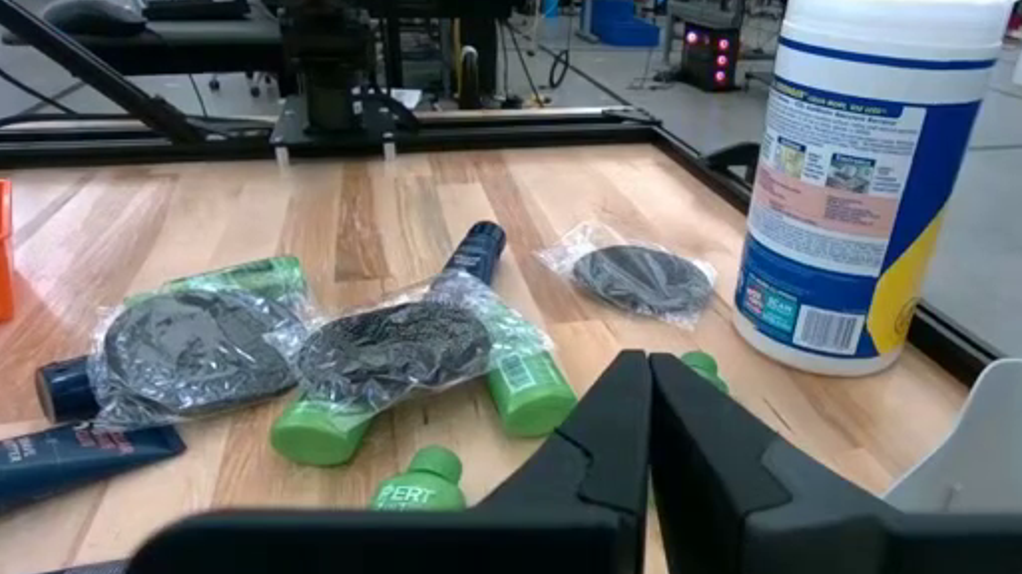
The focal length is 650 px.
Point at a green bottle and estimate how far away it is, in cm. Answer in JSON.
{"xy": [423, 491], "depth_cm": 25.4}
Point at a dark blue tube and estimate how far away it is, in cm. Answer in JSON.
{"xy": [8, 473], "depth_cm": 26.1}
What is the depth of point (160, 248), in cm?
48.7
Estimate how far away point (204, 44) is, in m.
1.018
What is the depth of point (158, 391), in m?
0.314
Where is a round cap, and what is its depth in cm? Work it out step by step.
Pixel: (893, 8)
Endpoints: (789, 0), (1007, 20)
Size in pixels = √((1007 − 789)² + (20 − 0)²) = 219 px
Actual size ≈ 10.0 cm
Distance = focal length × actual size / size in pixels = 650 × 10.0 / 219 = 29.7 cm
